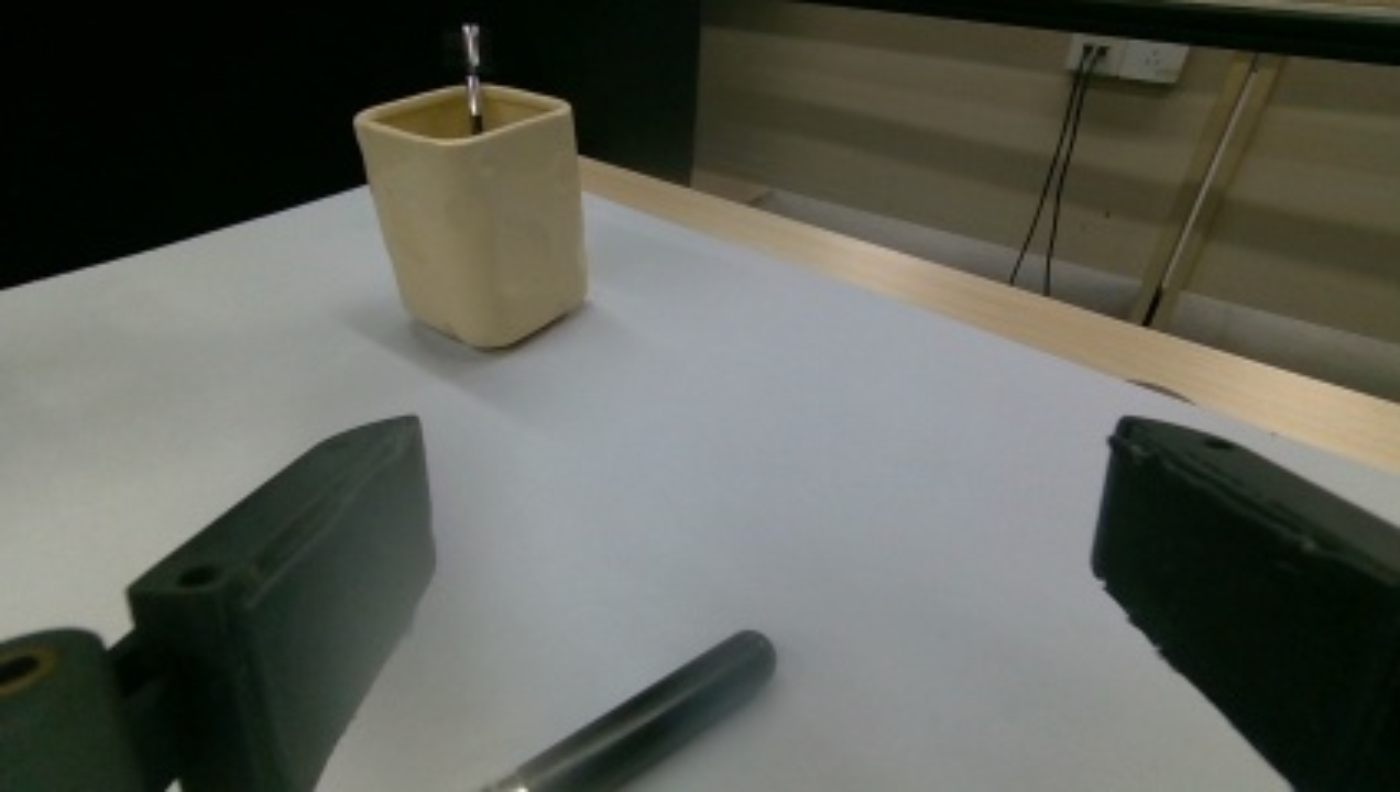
**Question:** What does the cup measure across? Tell me briefly.
**Answer:** Around 0.098 m, I'd say.

**Question:** So how far away from us is the cup in this picture? Answer in a sentence.
**Answer:** Its depth is about 0.314 m.

